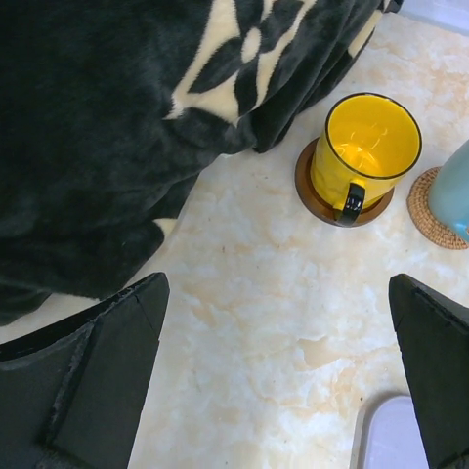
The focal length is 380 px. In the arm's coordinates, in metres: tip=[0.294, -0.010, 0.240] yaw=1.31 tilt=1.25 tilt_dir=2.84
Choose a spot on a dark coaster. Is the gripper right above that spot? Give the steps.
Dark coaster: pixel (306, 186)
Where the gripper would land: (250, 343)
Error right in the image: about 0.053 m
Error up in the image: about 0.159 m
Image right, in the arm's axes = (cos(yaw), sin(yaw)) = (cos(1.31), sin(1.31)) = (0.258, 0.966)
Image up, in the arm's axes = (-sin(yaw), cos(yaw)) = (-0.966, 0.258)
Move = error right * image right + error up * image up = 0.053 * (0.258, 0.966) + 0.159 * (-0.966, 0.258) = (-0.140, 0.092) m
Target = tip + move = (0.294, -0.010) + (-0.140, 0.092) = (0.154, 0.082) m
Distance to move = sqrt((-0.140)^2 + 0.092^2) = 0.168 m
Lined up (within 0.02 m)? 0.168 >= 0.02, so no
